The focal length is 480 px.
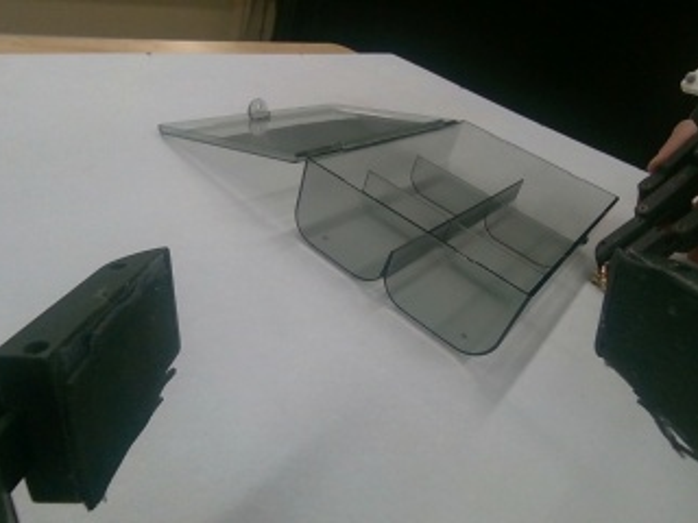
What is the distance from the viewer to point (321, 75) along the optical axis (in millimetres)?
523

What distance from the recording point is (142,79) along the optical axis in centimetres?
37.4

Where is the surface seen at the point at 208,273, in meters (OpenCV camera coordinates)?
(-0.064, 0.005, 0.212)

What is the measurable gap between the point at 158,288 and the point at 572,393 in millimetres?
201

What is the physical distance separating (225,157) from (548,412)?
0.771 feet

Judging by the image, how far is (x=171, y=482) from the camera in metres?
0.136

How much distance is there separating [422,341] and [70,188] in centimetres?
18.9

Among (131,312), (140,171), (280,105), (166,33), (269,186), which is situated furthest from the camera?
(166,33)

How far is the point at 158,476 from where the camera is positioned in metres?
0.136

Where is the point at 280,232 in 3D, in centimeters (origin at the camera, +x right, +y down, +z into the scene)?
(-3.7, -1.6, 25.5)

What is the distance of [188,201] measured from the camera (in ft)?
0.835

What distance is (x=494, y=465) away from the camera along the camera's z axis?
0.571 feet

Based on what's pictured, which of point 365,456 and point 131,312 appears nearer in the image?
point 131,312

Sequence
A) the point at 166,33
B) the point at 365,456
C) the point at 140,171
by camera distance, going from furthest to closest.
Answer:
the point at 166,33, the point at 140,171, the point at 365,456

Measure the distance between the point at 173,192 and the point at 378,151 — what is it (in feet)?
0.395

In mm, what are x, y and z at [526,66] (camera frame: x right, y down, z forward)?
(380, -418, 1018)

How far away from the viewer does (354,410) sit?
17.5cm

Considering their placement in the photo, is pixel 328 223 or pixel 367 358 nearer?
pixel 367 358

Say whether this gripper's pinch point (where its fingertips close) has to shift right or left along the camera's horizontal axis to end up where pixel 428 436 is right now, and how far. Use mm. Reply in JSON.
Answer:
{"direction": "right", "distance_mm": 22}

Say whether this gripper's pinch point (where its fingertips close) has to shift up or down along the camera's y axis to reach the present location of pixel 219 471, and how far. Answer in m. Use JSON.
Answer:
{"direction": "down", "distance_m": 0.062}

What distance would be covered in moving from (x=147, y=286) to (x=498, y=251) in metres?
0.260

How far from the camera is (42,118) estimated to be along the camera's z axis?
11.06 inches

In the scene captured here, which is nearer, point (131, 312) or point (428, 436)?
point (131, 312)

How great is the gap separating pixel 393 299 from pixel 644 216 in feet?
0.628

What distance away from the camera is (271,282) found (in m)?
0.220

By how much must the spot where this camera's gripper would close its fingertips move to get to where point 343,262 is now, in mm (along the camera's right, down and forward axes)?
(-10, -1, 130)

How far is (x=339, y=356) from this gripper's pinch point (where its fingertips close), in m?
0.092
